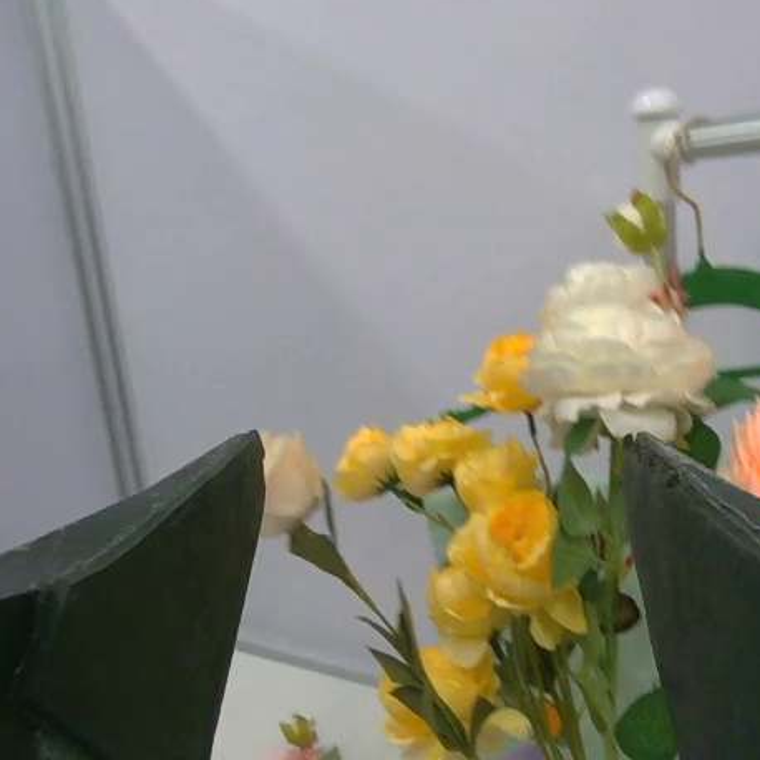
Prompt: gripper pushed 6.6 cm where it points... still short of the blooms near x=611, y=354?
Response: yes

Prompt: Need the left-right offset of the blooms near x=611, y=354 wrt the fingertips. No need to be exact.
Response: 6 cm to the right

